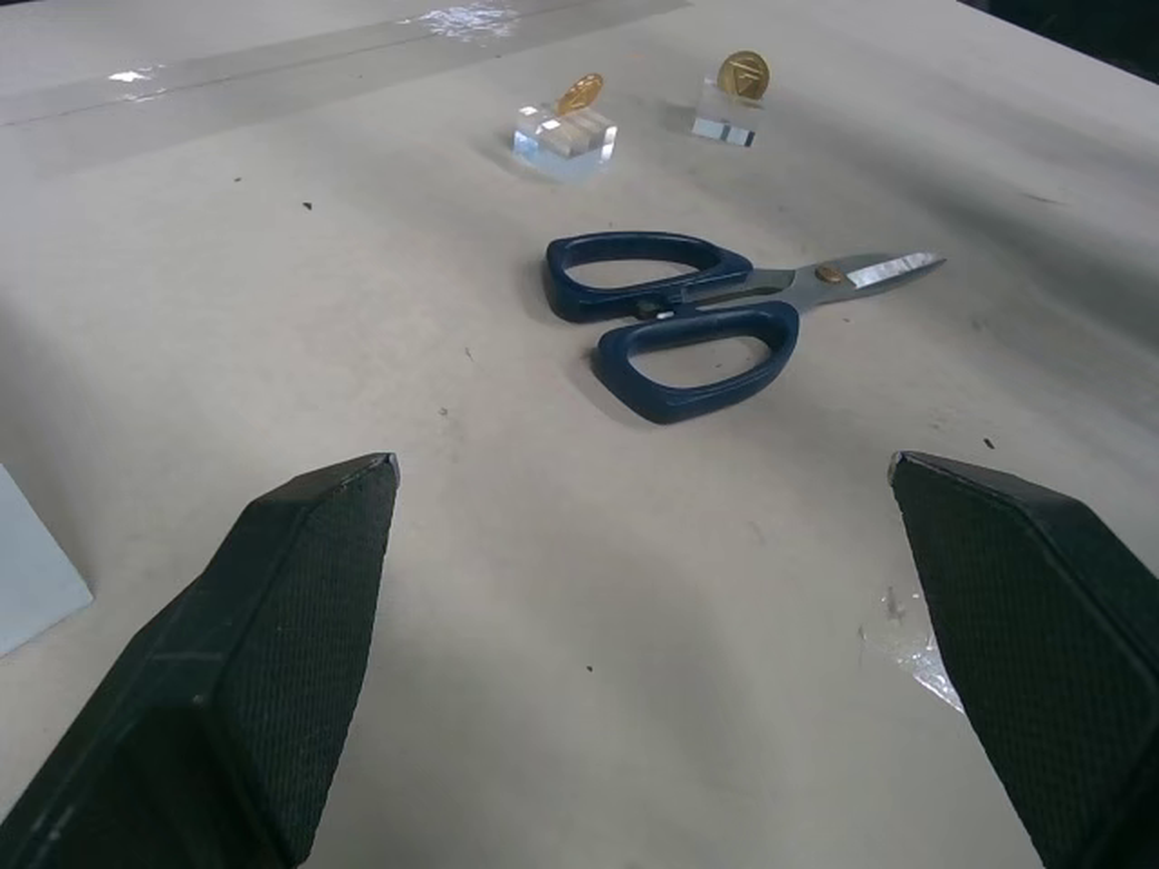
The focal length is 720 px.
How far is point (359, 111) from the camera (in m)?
0.270
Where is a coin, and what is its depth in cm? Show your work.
Position in the image: (743, 76)
Opposite edges: (722, 67), (769, 80)
Apparent size = √((769 − 722)² + (80 − 67)²) = 49 px
Real size ≈ 2.1 cm
Distance = focal length × real size / apparent size = 720 × 2.1 / 49 = 30.9 cm
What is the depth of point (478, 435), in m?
0.173
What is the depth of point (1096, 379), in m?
0.235
